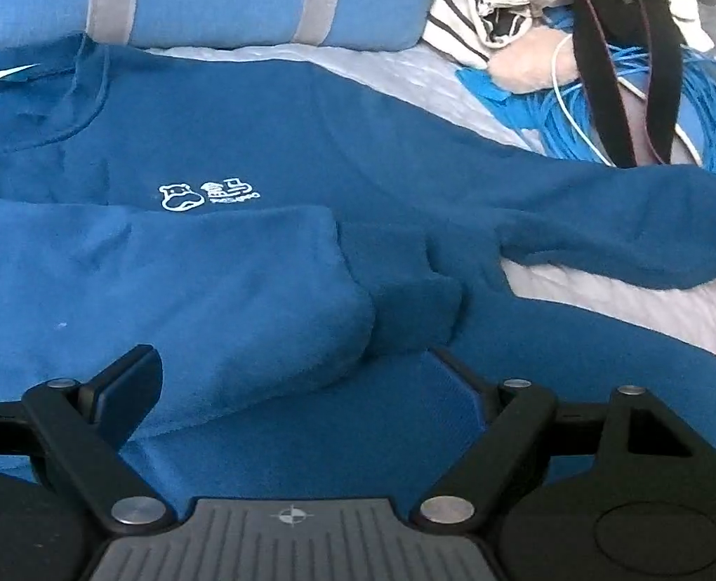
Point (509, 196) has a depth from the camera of 0.399 meters.
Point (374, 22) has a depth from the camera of 0.525 meters.
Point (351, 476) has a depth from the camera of 0.199 meters.
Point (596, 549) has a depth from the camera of 0.054 meters.
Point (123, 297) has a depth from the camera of 0.206 meters.
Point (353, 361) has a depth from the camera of 0.225 meters.
